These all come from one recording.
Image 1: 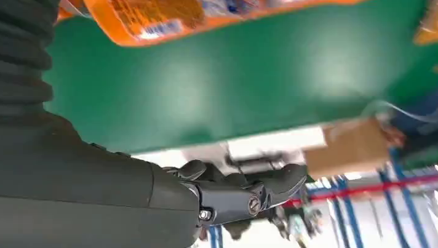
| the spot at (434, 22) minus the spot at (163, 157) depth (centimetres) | -43.8 |
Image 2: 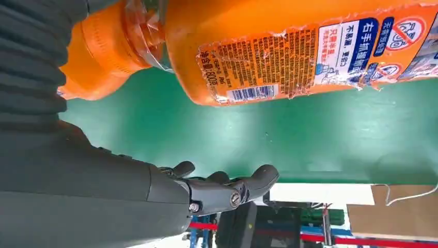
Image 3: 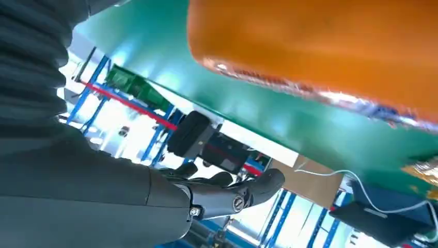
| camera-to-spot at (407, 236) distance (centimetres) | 45.8 |
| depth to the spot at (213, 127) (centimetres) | 102.1 |
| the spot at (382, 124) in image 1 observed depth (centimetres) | 64.2 |
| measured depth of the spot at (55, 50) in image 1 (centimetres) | 29.1 |
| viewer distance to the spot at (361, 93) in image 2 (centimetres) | 22.6 |
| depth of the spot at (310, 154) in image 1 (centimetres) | 71.4 |
